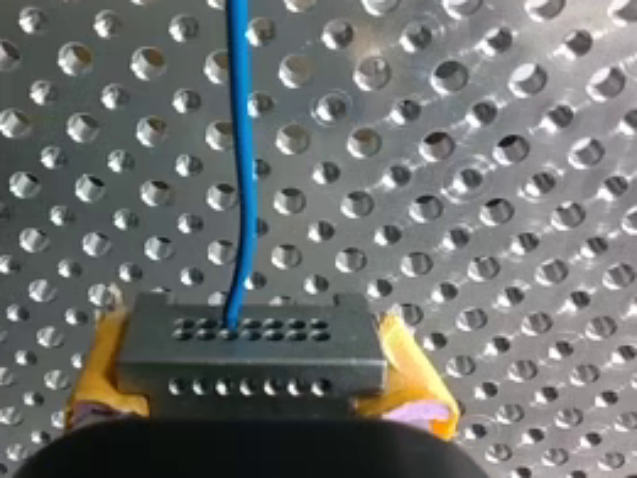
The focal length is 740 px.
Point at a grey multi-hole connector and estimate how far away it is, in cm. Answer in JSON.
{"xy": [290, 366], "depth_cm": 11.3}
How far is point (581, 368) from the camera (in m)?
0.249
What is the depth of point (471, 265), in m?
0.229
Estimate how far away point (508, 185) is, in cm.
21.1
